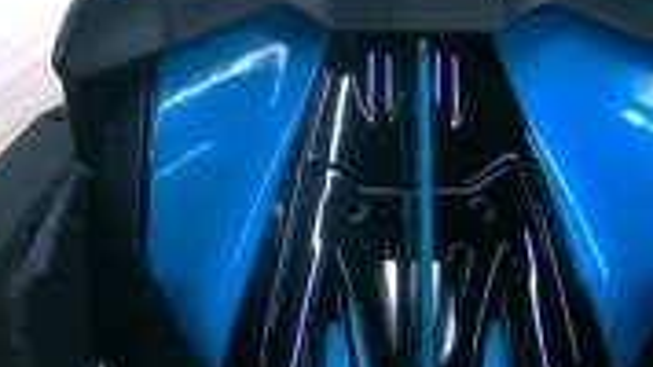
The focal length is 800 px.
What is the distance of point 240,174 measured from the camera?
74 mm

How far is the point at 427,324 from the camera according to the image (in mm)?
72

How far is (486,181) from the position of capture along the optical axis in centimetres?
7.3

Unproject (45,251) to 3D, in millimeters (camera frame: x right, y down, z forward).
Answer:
(-24, 6, 69)

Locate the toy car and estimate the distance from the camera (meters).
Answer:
[416,258], 0.072 meters

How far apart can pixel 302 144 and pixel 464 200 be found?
15mm

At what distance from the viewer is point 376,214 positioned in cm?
7.2

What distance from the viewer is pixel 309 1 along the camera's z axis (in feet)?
0.241

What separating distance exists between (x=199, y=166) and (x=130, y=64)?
0.037 ft

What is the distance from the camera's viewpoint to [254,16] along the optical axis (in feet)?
0.241

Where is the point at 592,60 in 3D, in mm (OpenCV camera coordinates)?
(24, -11, 73)

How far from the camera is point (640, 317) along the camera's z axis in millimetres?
74

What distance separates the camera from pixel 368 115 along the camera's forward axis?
0.242 ft

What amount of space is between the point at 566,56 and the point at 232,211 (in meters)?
0.034
